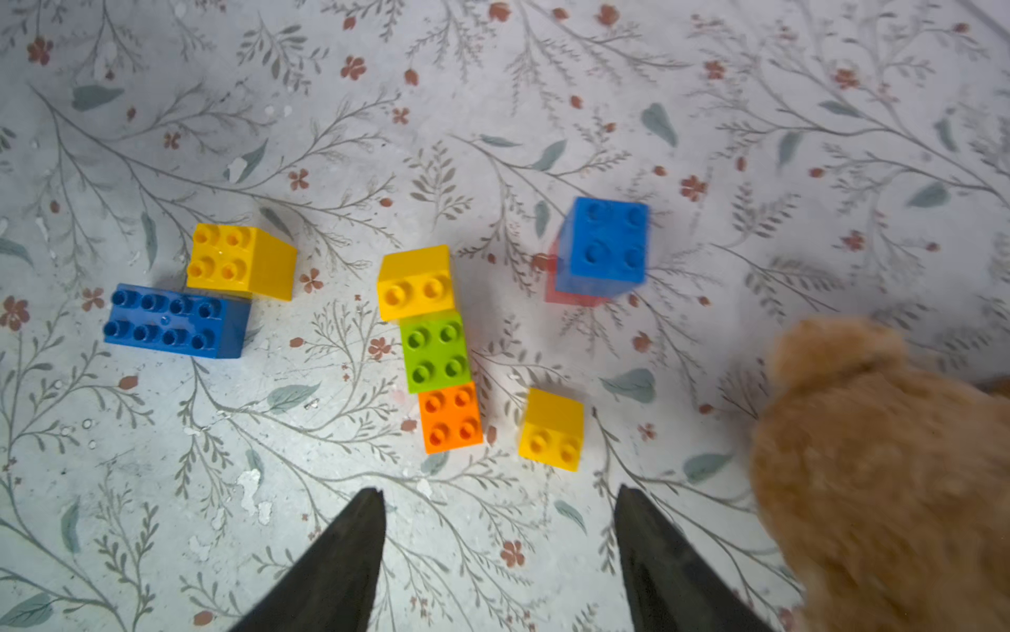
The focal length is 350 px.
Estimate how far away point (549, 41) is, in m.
0.242
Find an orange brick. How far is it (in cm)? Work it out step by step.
Location: (450, 411)
Edge pixels: (421, 423), (479, 413)
Apparent span = sqrt((479 - 421)^2 + (423 - 413)^2) = 59 px
Real span ≈ 3.2 cm
Depth = focal length * real span / apparent span = 350 * 3.2 / 59 = 19.0 cm
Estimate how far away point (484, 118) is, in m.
0.235
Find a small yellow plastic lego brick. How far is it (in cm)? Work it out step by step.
Location: (243, 262)
Edge pixels: (238, 294), (246, 227)
Apparent span = sqrt((246 - 238)^2 + (294 - 227)^2) = 67 px
Real span ≈ 3.3 cm
Depth = focal length * real span / apparent span = 350 * 3.3 / 67 = 17.2 cm
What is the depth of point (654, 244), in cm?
22.6
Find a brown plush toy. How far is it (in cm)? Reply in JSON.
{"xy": [881, 462], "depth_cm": 13.5}
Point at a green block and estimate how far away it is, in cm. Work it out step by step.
Location: (433, 336)
Edge pixels: (404, 356), (466, 346)
Apparent span = sqrt((466 - 404)^2 + (356 - 346)^2) = 63 px
Real span ≈ 3.1 cm
Depth = focal length * real span / apparent span = 350 * 3.1 / 63 = 17.2 cm
